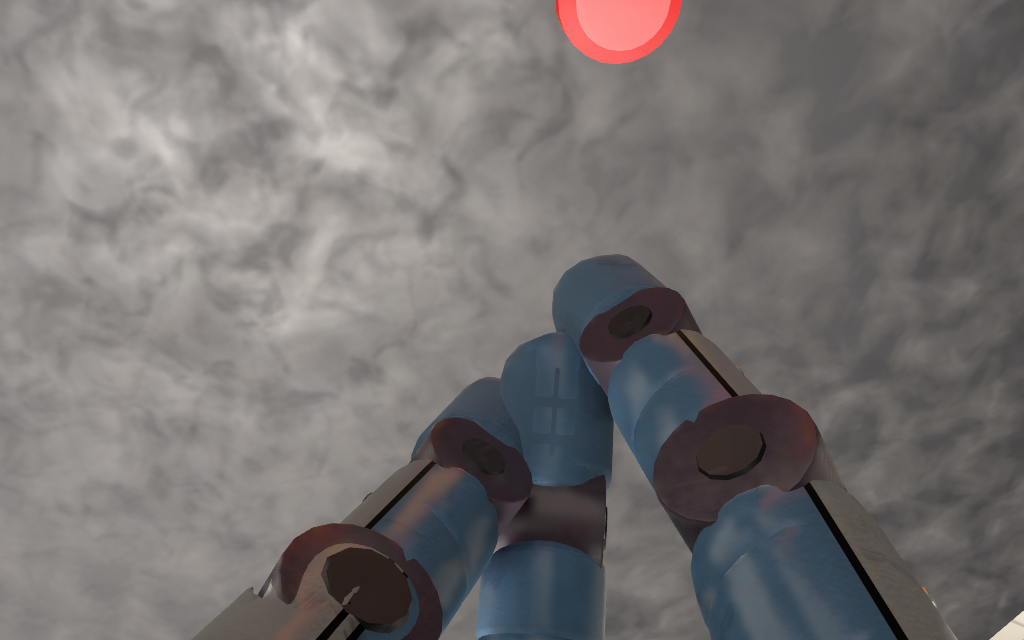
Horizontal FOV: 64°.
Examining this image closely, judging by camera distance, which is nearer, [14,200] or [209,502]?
[14,200]

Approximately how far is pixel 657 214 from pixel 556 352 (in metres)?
0.392

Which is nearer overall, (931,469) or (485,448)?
(485,448)

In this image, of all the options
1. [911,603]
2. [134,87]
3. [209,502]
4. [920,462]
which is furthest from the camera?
[920,462]

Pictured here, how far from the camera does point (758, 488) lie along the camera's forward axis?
78mm

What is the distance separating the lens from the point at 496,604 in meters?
0.110

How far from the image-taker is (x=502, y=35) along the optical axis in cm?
44.0

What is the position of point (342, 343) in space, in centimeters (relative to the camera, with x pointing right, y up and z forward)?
(-10.8, -1.5, 52.4)

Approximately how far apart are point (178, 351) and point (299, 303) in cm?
8.4

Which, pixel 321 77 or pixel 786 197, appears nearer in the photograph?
pixel 321 77

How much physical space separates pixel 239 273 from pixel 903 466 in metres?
0.501

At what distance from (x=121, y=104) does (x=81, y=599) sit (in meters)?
0.383

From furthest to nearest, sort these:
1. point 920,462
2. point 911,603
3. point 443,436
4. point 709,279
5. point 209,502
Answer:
point 920,462 > point 209,502 > point 709,279 > point 443,436 > point 911,603

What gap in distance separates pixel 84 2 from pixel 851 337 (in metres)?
0.501

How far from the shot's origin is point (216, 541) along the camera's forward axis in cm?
59.6

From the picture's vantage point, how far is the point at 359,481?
1.908 feet

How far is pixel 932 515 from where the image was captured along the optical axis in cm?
65.8

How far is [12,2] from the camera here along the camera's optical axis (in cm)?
40.8

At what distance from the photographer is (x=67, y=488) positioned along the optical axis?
1.834ft

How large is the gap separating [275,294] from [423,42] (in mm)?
177

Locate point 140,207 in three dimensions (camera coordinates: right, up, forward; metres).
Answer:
(-0.211, 0.064, 0.467)

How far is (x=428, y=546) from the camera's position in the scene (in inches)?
3.57

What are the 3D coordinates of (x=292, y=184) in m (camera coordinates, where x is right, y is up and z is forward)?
(-0.125, 0.077, 0.469)
